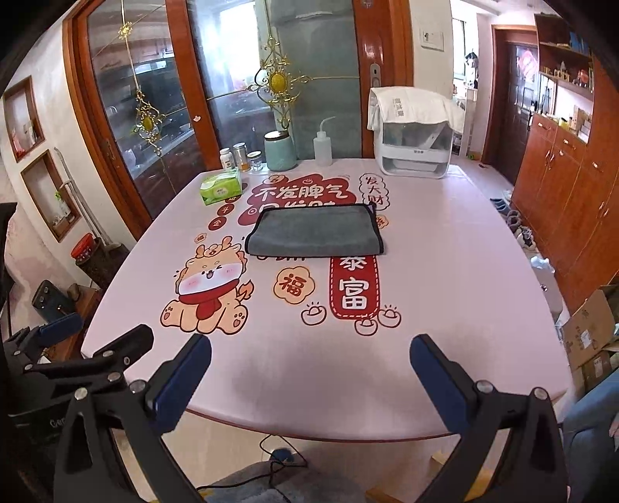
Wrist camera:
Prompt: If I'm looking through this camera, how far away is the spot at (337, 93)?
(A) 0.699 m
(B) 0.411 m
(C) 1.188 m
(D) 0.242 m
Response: A

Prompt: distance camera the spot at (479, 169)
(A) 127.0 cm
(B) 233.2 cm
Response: B

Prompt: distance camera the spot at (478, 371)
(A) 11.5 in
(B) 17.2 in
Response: A

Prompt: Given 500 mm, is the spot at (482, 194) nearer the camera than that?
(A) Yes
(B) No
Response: B

